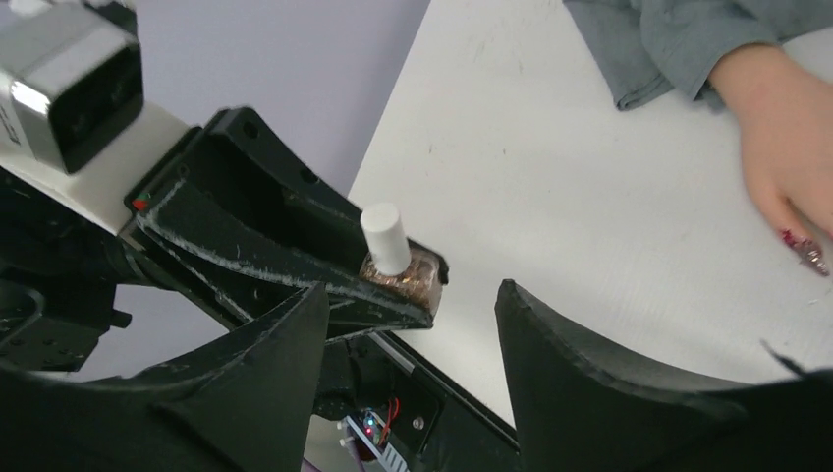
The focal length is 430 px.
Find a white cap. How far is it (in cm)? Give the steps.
Pixel: (386, 238)
Edges: (367, 245), (405, 233)
Apparent size = sqrt((405 - 367)**2 + (245 - 233)**2) = 40 px
Actual size ~ 1.6 cm
Distance = focal length * actual size / apparent size = 430 * 1.6 / 40 = 17.2 cm
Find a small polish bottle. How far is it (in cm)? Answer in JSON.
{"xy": [400, 267], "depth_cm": 18.1}
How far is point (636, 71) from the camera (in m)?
0.420
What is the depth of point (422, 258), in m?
0.192
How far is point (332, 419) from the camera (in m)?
0.532
